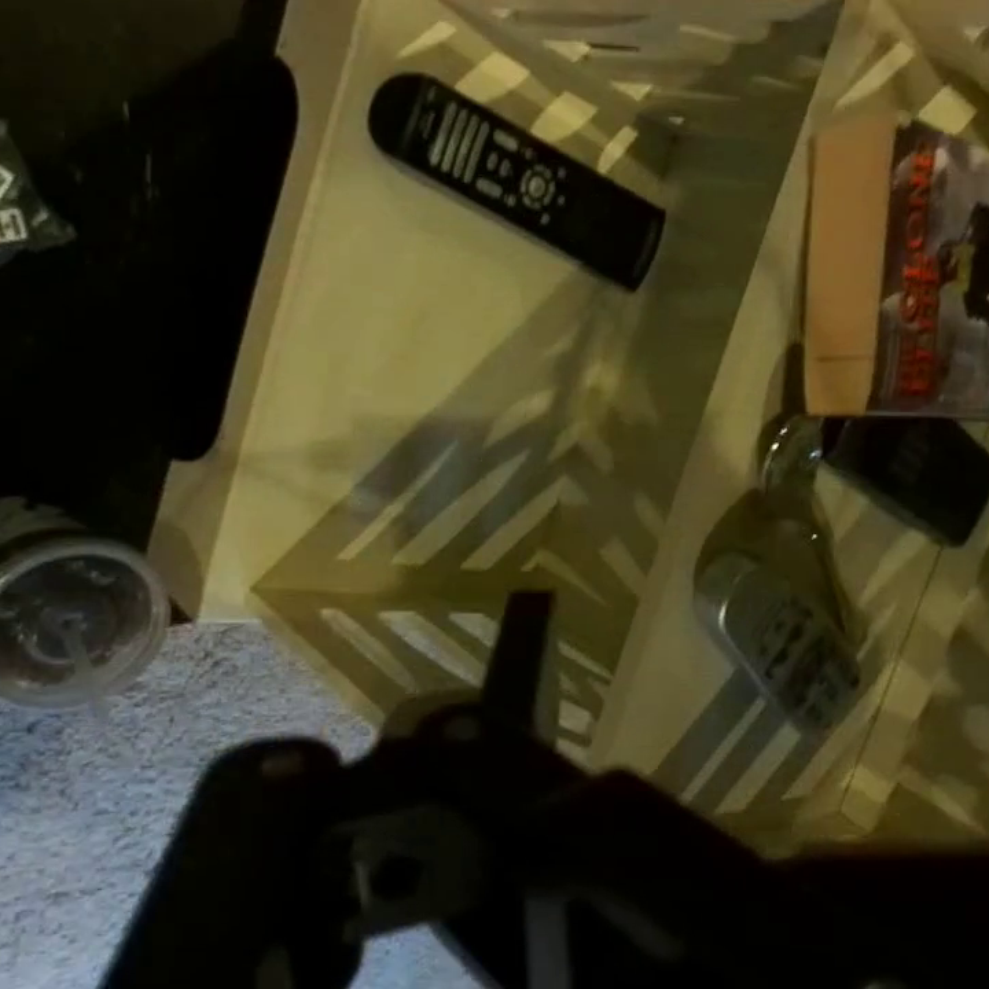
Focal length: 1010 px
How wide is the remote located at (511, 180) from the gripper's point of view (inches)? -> 2.1 inches
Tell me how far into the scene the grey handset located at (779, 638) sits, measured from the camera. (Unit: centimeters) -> It's about 43.7 centimeters away.
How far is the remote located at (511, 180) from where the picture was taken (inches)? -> Close to 24.5 inches.
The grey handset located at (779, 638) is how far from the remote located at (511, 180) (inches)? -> Roughly 13.7 inches in a straight line.
